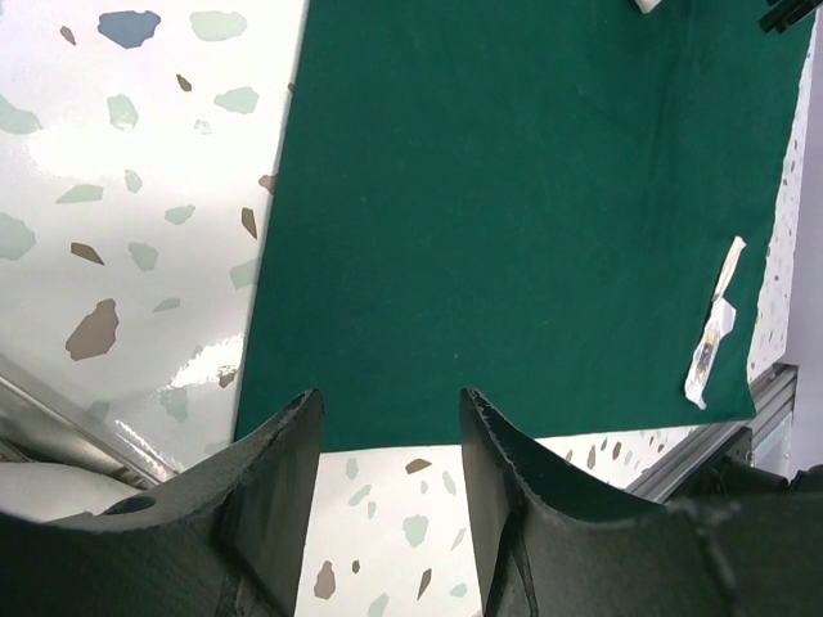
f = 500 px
Prompt: side-to-side offset of the cloth at pixel (518, 187) from fingertips
Response: Probably 2.7 inches right.

Prompt: The cloth at pixel (518, 187) — how far ahead of the fingertips along the approach axis?
Response: About 6.8 inches.

